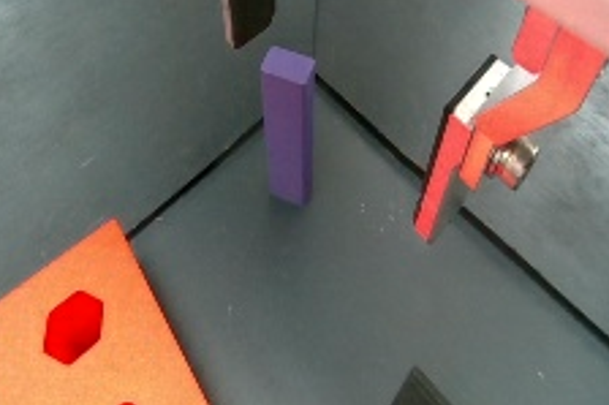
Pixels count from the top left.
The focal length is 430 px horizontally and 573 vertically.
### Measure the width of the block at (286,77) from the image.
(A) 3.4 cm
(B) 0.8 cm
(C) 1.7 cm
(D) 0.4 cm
A

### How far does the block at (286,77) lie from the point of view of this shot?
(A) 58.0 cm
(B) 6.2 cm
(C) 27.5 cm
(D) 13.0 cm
C

